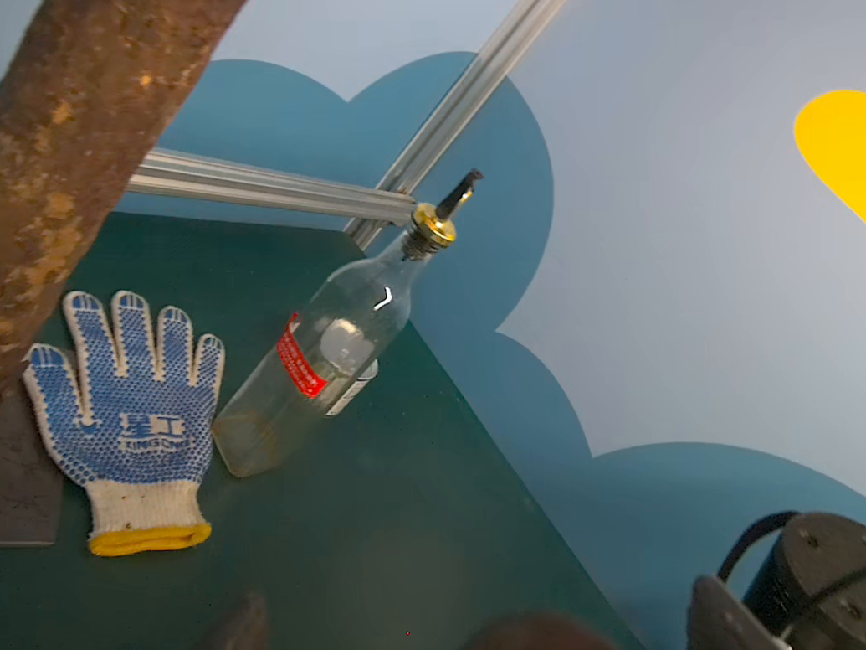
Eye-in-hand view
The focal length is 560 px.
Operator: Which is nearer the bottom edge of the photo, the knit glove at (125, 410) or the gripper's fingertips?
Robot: the gripper's fingertips
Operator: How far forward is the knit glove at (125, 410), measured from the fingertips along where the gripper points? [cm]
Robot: 26.2
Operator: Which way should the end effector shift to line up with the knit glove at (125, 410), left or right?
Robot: left
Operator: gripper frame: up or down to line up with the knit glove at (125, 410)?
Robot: down
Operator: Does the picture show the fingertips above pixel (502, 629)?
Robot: yes
